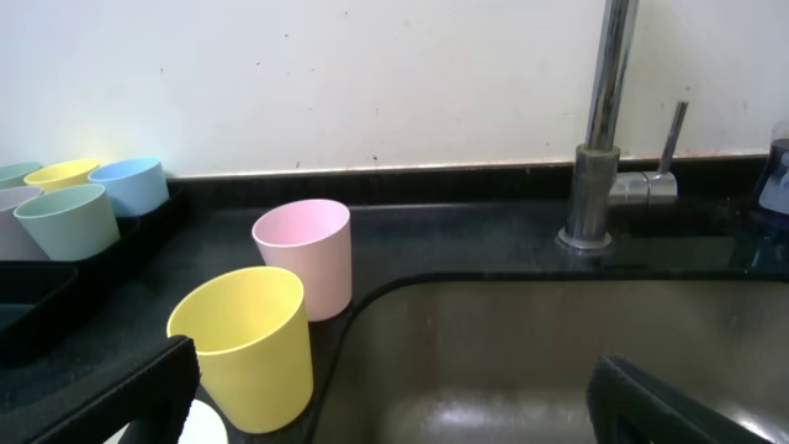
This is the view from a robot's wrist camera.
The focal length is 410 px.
Could you work out how far sideways the hand needs to shift to line up with the yellow cup at (x=248, y=345) in meters? Left: 0.076 metres
After a 0.1 metres push forward along its pointing axis, is the end effector still shy of the yellow cup at (x=248, y=345)? No
